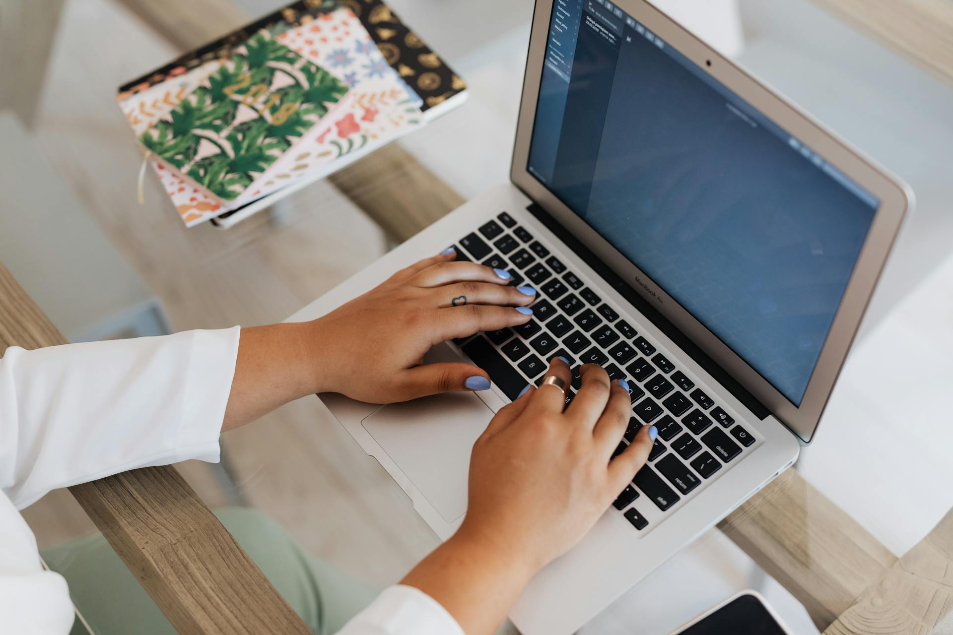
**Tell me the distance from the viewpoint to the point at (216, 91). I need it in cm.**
About 106.4 centimeters

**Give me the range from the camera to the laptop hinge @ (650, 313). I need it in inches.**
About 35.7 inches

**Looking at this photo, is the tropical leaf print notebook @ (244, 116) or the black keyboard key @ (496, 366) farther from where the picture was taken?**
The tropical leaf print notebook

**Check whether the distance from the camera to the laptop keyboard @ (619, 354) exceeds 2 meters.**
No

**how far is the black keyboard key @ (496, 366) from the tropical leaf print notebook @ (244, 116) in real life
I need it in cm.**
About 33.4 centimeters

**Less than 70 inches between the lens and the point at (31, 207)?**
Yes

